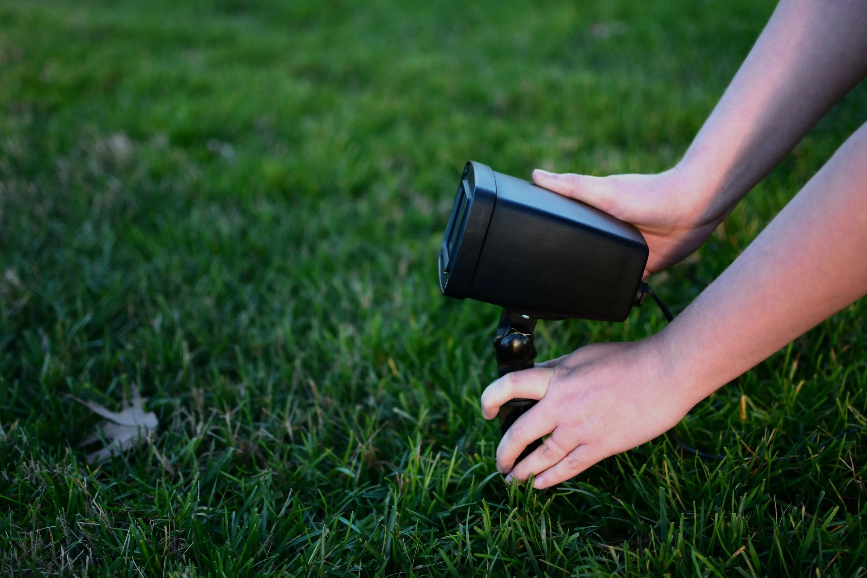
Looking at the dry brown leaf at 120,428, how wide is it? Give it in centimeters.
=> 6.5 centimeters, roughly.
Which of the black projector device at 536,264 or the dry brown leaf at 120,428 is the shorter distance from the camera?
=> Looks like the black projector device.
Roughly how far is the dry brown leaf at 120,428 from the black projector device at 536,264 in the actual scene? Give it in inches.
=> ~14.5 inches
